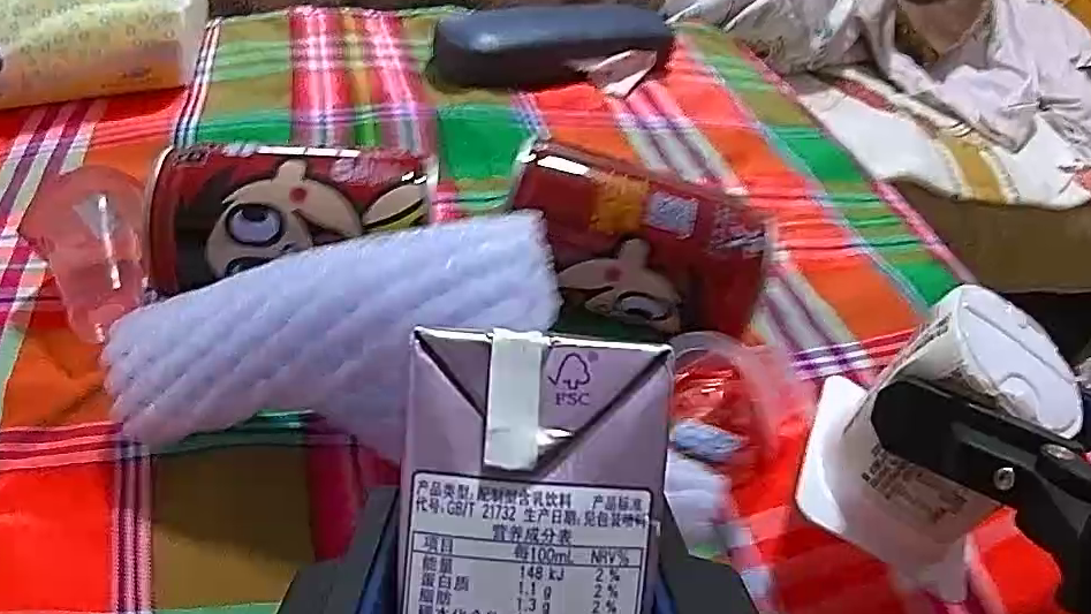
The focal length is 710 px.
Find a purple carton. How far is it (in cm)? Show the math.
Pixel: (531, 467)
Opposite edges: (400, 561), (655, 582)
Size in the image = √((655 - 400)² + (582 - 561)²) = 256 px
Physical size ≈ 3.4 cm
Distance from the camera = focal length · physical size / size in the image = 710 · 3.4 / 256 = 9.4 cm
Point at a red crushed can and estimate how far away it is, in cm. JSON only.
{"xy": [225, 206], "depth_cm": 18.1}
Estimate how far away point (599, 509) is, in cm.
9.0
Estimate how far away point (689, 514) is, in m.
0.179
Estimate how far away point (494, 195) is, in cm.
27.6
